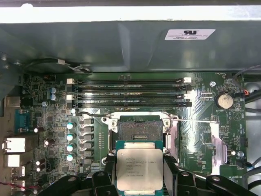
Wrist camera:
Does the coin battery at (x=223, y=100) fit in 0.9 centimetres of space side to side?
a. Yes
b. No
b.
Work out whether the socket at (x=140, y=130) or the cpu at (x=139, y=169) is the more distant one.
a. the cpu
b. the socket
b.
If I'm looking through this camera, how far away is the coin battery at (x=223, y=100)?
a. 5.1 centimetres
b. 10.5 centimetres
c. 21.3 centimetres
c.
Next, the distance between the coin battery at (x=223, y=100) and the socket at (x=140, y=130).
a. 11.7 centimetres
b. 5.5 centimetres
a.
